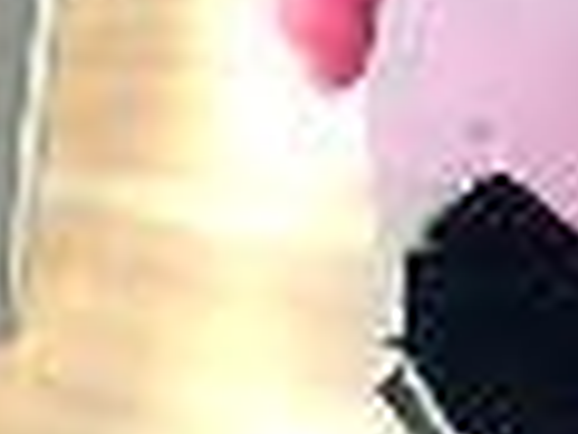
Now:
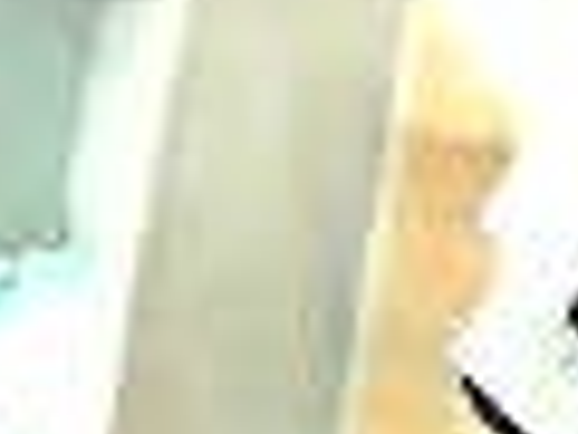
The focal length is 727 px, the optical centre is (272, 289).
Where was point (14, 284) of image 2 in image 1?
out of view
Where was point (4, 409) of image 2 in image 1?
out of view
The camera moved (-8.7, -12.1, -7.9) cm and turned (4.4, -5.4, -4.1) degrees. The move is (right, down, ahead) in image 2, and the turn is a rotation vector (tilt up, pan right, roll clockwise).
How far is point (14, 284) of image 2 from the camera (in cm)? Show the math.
Same point in image 1: out of view, so can't triangulate
Depth by eye ≈ 35.5 cm
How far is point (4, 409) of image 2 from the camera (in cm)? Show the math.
Same point in image 1: out of view, so can't triangulate
Depth by eye ≈ 34.4 cm
